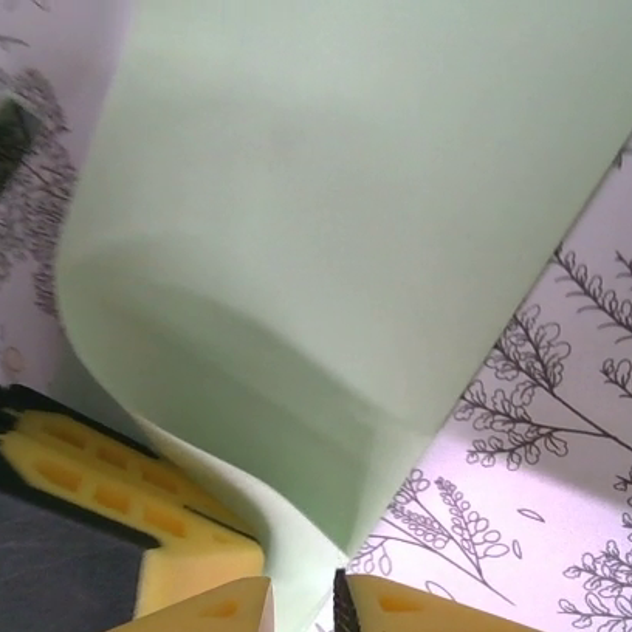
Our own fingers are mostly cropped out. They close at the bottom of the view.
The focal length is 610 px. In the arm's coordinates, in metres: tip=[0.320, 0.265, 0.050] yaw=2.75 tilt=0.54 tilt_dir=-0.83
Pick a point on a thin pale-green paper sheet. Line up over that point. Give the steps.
Thin pale-green paper sheet: pixel (332, 186)
Where the gripper would land: (396, 503)
Offset right in the picture ~ -0.014 m
Offset up in the picture ~ 0.065 m
Picture right, in the arm's axes = (cos(yaw), sin(yaw)) = (cos(2.75), sin(2.75)) = (-0.924, 0.382)
Picture up, in the arm's axes = (-sin(yaw), cos(yaw)) = (-0.382, -0.924)
Move = offset right * picture right + offset up * picture up = -0.014 * (-0.924, 0.382) + 0.065 * (-0.382, -0.924) = (-0.012, -0.065) m
Target = tip + move = (0.320, 0.265) + (-0.012, -0.065) = (0.308, 0.200) m
Distance to move = sqrt((-0.012)**2 + (-0.065)**2) = 0.066 m
Lined up to begin with (within 0.02 m)? 0.066 >= 0.02, so no
